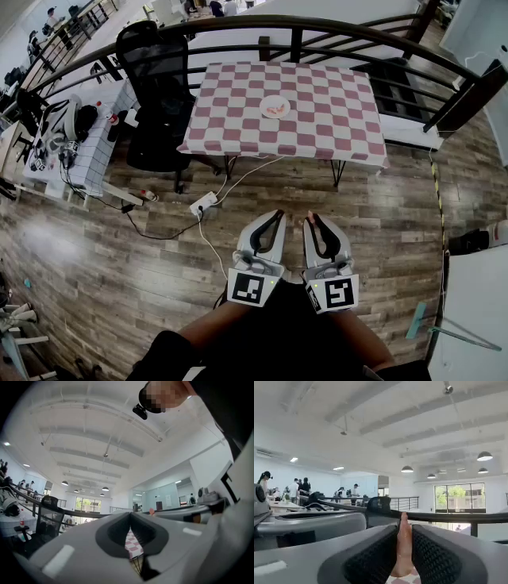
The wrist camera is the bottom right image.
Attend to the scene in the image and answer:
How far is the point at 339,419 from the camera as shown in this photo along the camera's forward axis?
12.849 feet

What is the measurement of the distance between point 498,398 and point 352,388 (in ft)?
12.73

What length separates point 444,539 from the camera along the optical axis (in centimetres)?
7.6

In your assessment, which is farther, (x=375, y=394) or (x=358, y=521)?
(x=375, y=394)

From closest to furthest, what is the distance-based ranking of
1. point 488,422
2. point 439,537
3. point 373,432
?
point 439,537, point 488,422, point 373,432

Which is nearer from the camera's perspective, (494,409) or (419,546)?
(419,546)

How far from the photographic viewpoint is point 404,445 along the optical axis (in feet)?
17.86

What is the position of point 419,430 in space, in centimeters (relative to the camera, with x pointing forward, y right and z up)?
(447.0, 145.2, 199.1)

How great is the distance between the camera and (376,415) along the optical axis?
3792mm

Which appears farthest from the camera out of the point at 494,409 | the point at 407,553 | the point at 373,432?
the point at 373,432

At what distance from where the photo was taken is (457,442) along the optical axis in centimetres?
459.9

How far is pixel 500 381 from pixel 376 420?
392.3 cm

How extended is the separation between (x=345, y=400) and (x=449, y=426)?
3598 millimetres

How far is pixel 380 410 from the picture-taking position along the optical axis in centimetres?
351.3

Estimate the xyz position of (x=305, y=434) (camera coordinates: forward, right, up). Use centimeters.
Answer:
(400.1, -265.8, 153.6)

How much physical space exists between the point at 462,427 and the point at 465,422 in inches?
6.93

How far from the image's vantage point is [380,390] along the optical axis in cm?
246.1

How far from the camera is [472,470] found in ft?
16.27

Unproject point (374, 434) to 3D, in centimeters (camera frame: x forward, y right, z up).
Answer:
(496.8, -29.6, 191.8)

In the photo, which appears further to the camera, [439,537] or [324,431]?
[324,431]

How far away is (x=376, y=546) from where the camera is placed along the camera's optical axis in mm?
86

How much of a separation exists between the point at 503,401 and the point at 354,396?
13.695 feet

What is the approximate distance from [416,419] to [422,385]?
4.651 ft
